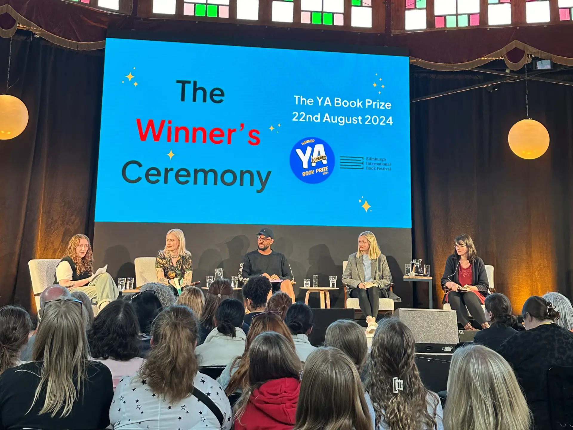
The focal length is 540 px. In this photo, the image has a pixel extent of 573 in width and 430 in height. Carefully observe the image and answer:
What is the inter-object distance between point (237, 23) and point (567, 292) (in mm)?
5312

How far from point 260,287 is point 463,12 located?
4992mm

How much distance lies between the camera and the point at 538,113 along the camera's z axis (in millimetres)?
7086

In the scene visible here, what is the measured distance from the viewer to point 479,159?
7078 millimetres

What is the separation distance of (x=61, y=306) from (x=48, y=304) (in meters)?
0.14

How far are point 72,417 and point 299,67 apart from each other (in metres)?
5.43

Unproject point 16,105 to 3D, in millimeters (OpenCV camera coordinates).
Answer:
(-2728, -1104, 5492)

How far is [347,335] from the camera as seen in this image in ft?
7.24

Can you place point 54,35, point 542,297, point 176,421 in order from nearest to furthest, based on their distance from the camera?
1. point 176,421
2. point 542,297
3. point 54,35

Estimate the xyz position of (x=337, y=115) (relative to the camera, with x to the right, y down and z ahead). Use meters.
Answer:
(0.61, -1.20, 6.54)

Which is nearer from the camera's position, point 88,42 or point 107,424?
point 107,424

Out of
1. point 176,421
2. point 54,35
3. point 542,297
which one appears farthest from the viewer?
point 54,35

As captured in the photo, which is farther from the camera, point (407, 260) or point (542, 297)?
point (407, 260)

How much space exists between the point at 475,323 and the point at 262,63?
3773 millimetres

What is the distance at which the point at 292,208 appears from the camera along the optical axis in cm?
640

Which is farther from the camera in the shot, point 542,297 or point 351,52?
point 351,52

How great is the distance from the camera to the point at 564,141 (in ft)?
23.1

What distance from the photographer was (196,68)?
633cm

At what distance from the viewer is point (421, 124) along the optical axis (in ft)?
23.3

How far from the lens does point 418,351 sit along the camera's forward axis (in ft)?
11.0

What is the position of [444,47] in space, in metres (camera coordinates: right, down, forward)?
(1.94, -2.05, 6.66)

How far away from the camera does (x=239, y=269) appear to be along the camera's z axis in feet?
20.5

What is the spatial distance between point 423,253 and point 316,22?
3192 mm
